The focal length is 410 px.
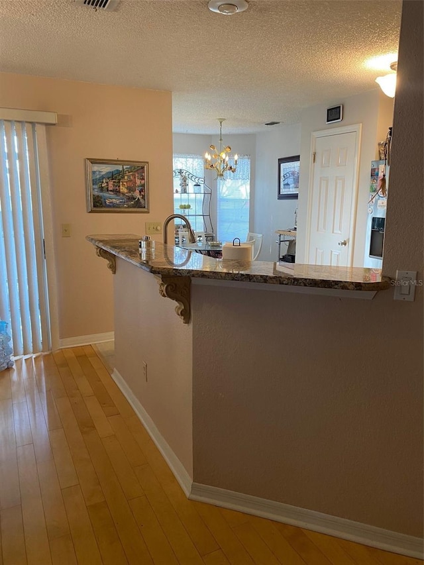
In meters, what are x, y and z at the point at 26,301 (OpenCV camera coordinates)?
(-1.60, 0.16, 3.55)

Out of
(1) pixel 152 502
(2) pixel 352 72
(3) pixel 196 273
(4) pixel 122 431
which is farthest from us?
(2) pixel 352 72

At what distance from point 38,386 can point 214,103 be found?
320 centimetres

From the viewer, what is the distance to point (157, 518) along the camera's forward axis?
1.80 m

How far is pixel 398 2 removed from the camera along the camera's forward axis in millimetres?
2051

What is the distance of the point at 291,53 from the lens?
9.00 feet

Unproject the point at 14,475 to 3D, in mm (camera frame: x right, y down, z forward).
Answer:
(-1000, 975, 2076)

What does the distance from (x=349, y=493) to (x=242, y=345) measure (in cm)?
73

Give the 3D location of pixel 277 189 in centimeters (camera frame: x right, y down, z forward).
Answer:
(102, -145, 644)

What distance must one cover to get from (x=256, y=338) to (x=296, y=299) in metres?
0.24

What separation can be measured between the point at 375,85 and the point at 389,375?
303 centimetres

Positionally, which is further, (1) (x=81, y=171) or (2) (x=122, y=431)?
(1) (x=81, y=171)

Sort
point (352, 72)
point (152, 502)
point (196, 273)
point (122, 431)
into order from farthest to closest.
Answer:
point (352, 72)
point (122, 431)
point (152, 502)
point (196, 273)

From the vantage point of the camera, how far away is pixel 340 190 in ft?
13.7

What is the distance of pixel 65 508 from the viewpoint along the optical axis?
1854mm

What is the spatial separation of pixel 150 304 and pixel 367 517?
1455 millimetres

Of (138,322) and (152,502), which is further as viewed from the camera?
(138,322)

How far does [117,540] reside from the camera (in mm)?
1683

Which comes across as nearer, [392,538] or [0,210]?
[392,538]

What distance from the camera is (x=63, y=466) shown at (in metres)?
2.14

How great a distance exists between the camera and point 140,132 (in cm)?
379

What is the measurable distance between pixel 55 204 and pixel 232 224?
4012 mm

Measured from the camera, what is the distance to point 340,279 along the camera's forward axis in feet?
4.61
